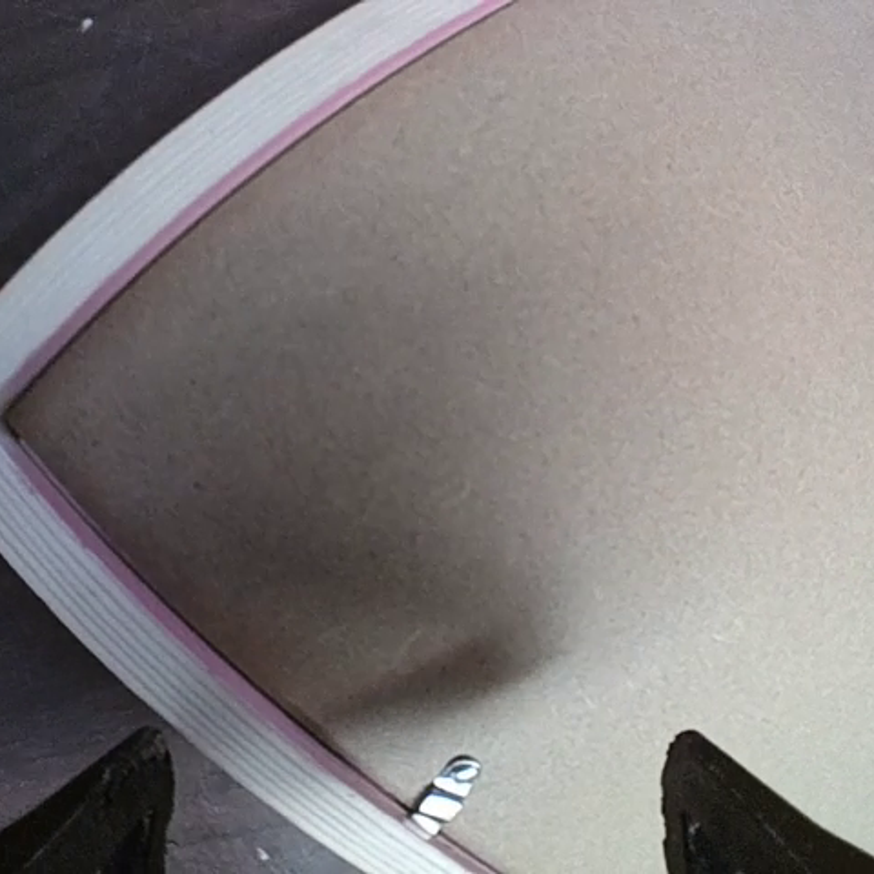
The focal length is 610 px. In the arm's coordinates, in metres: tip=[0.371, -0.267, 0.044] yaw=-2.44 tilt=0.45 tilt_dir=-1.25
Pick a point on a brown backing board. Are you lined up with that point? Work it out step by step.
Brown backing board: at (536, 426)
Spot straight below the gripper: (394, 706)
Gap right in the image ≈ 0.029 m
Gap up in the image ≈ 0.059 m
Image right, in the arm's axes = (cos(yaw), sin(yaw)) = (cos(-2.44), sin(-2.44)) = (-0.764, -0.645)
Image up, in the arm's axes = (-sin(yaw), cos(yaw)) = (0.645, -0.764)
Move = gap right · image right + gap up · image up = 0.029 · (-0.764, -0.645) + 0.059 · (0.645, -0.764) = (0.016, -0.064) m
Goal = tip + move = (0.371, -0.267) + (0.016, -0.064) = (0.387, -0.331) m
Distance to move = √(0.016² + (-0.064)²) = 0.066 m
Lined up (within 0.02 m)? 0.066 ≥ 0.02, so no
